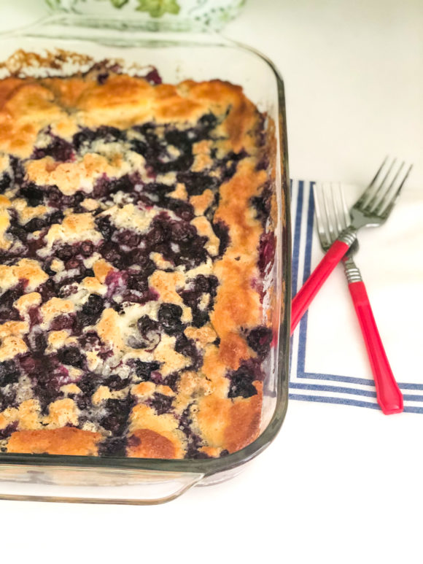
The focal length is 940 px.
- estimated width of the metal fork head near (331, 214): 2.6 cm
- the silver fork near (375, 348) range from camera: 66.6 cm
- the red plastic fork handle near (376, 353) size along longest axis: 9.5 cm
- 3D distance between the red plastic fork handle near (376, 353) and the metal fork head near (331, 214): 12.8 cm
